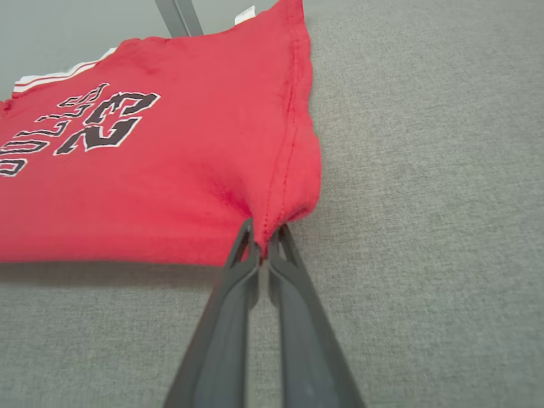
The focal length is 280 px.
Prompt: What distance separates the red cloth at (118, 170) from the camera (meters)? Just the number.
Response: 0.182

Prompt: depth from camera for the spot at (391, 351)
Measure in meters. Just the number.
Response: 0.116

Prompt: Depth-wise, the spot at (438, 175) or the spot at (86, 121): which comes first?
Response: spot at (438, 175)

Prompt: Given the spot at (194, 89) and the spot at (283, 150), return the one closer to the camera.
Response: spot at (283, 150)

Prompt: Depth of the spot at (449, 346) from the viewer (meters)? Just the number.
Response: 0.113

